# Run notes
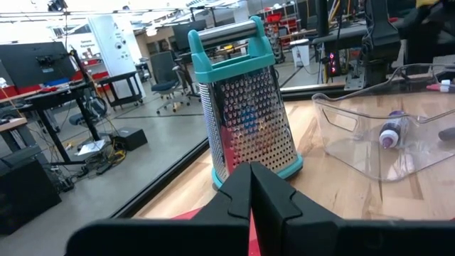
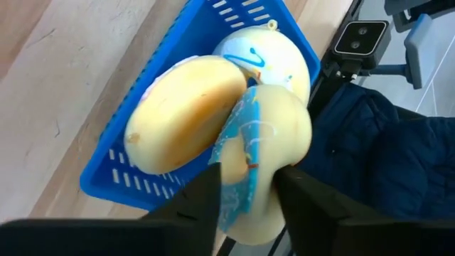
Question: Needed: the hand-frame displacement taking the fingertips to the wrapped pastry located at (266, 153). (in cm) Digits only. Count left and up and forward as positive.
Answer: (-0.5, +1.5, -1.3)

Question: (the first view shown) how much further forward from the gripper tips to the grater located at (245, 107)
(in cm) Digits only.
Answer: 22.0

